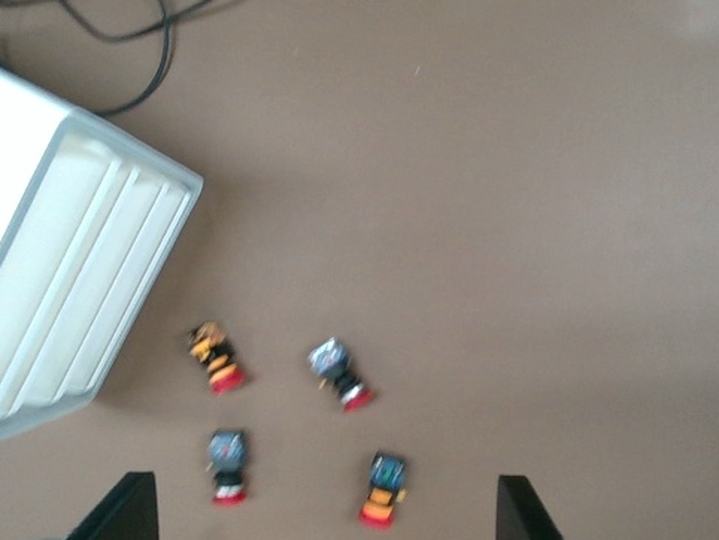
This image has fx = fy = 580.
From the viewpoint of this photo, point <715, 498> is 632 millimetres away.
From where the picture was taken, point <604, 287> is about 644 millimetres away.
From where the picture was taken, point <305, 151> is about 661 millimetres away.
Point <396, 102> is at a depth of 658 millimetres.
